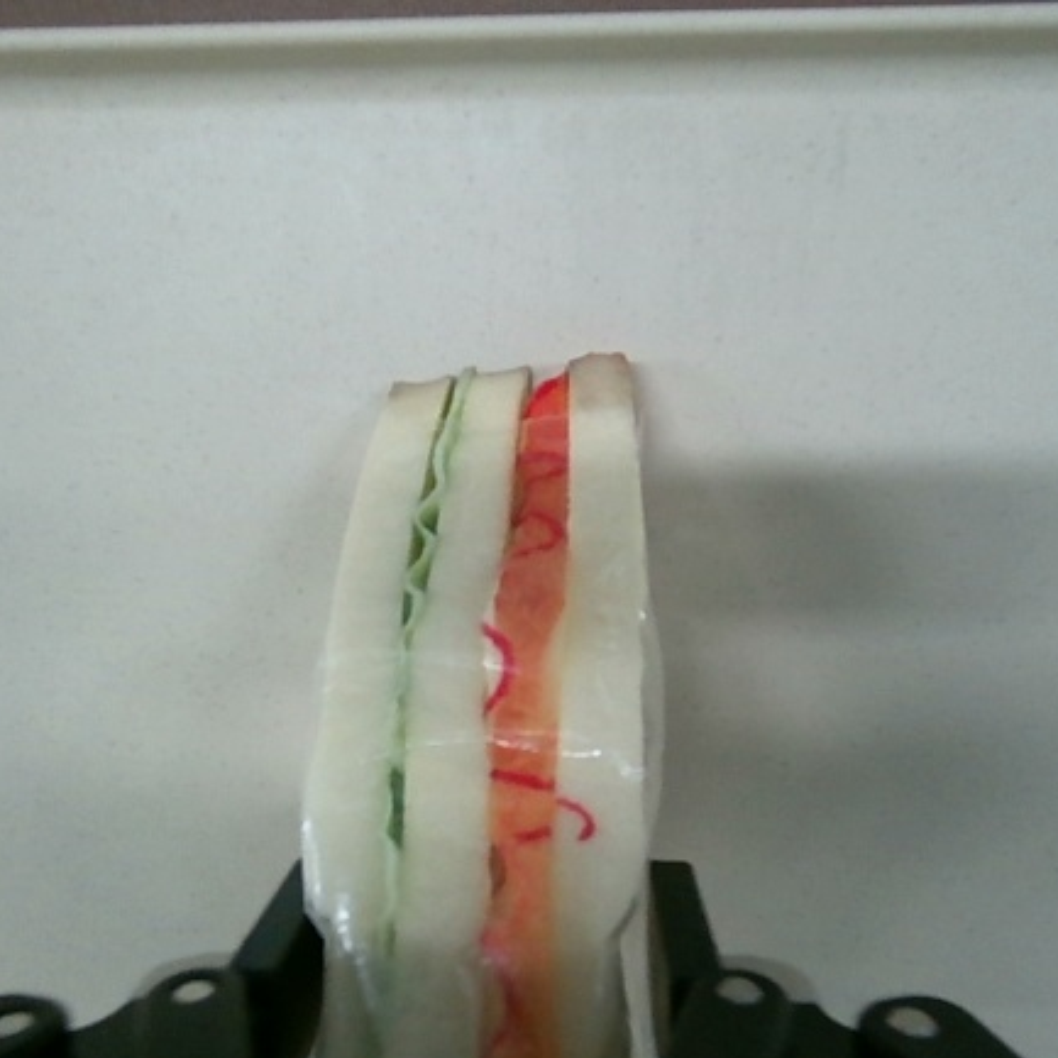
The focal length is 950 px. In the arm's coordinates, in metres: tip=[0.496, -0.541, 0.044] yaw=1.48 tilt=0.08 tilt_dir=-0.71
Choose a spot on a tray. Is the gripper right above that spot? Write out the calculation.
Tray: pixel (1003, 294)
Going straight down, the gripper lands at: (498, 902)
Error right in the image ≈ 0.091 m
Error up in the image ≈ 0.102 m
Image right, in the arm's axes = (cos(yaw), sin(yaw)) = (cos(1.48), sin(1.48)) = (0.091, 0.996)
Image up, in the arm's axes = (-sin(yaw), cos(yaw)) = (-0.996, 0.091)
Move = error right · image right + error up · image up = 0.091 · (0.091, 0.996) + 0.102 · (-0.996, 0.091) = (-0.093, 0.100) m
Goal = tip + move = (0.496, -0.541) + (-0.093, 0.100) = (0.403, -0.441) m
Distance to move = √((-0.093)² + 0.100²) = 0.137 m
Lined up (within 0.02 m)? 0.137 ≥ 0.02, so no
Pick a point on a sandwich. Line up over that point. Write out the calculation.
Sandwich: pixel (492, 736)
Going straight down, the gripper lands at: (498, 902)
Error right in the image ≈ 0.003 m
Error up in the image ≈ 0.042 m
Image right, in the arm's axes = (cos(yaw), sin(yaw)) = (cos(1.48), sin(1.48)) = (0.091, 0.996)
Image up, in the arm's axes = (-sin(yaw), cos(yaw)) = (-0.996, 0.091)
Move = error right · image right + error up · image up = 0.003 · (0.091, 0.996) + 0.042 · (-0.996, 0.091) = (-0.042, 0.007) m
Goal = tip + move = (0.496, -0.541) + (-0.042, 0.007) = (0.454, -0.534) m
Distance to move = √((-0.042)² + 0.007²) = 0.043 m
Lined up before moving (within 0.02 m)? 0.043 ≥ 0.02, so no
